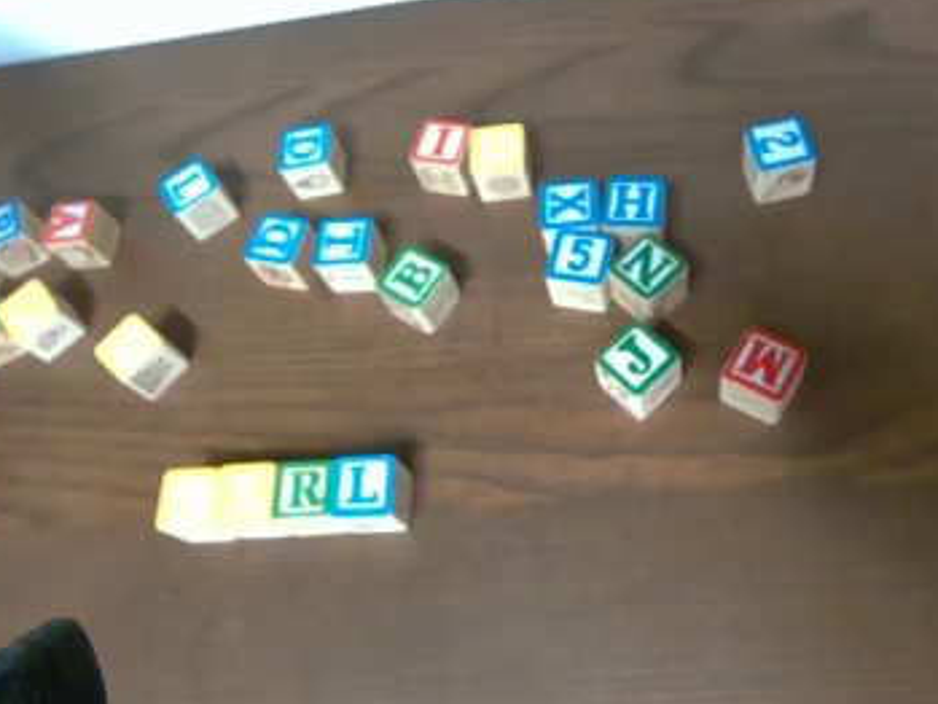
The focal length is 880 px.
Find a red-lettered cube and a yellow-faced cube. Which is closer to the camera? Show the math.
Red-lettered cube: pixel (767, 366), depth ≈ 40.0 cm
Yellow-faced cube: pixel (138, 356), depth ≈ 47.0 cm
Compare the depths: 40.0 < 47.0
Closer: red-lettered cube
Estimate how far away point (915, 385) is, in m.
0.414
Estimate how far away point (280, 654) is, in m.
0.418
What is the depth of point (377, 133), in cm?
54.5
